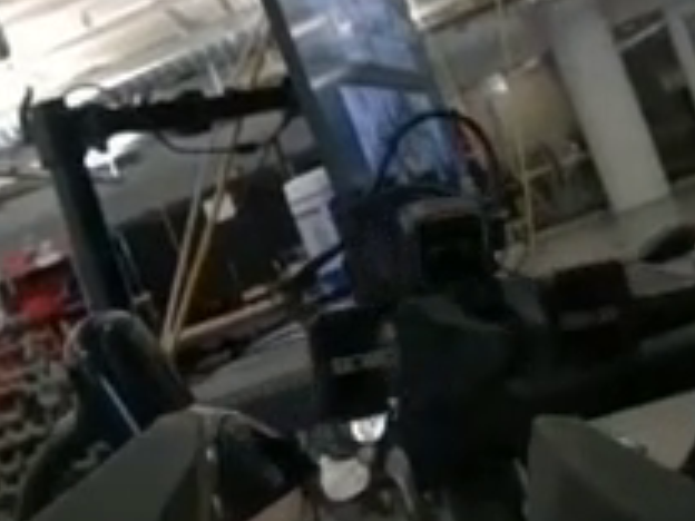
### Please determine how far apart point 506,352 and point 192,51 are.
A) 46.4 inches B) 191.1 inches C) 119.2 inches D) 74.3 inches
B)

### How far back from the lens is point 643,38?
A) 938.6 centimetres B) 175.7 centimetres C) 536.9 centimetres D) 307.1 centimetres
C)

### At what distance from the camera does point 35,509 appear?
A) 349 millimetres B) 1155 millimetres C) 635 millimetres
C)

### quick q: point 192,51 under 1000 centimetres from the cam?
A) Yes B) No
A)

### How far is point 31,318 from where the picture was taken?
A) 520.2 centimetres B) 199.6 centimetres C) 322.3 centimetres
A)

